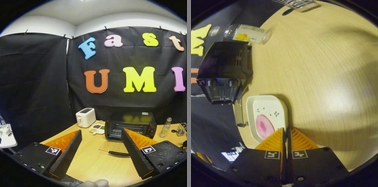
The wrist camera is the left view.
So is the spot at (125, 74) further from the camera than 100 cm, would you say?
no
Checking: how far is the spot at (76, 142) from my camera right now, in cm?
~10.8 cm
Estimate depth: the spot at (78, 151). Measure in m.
~0.397 m
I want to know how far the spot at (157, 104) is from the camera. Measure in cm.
~61.1 cm
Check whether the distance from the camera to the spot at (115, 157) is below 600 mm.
yes
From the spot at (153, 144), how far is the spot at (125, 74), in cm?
~79.6 cm
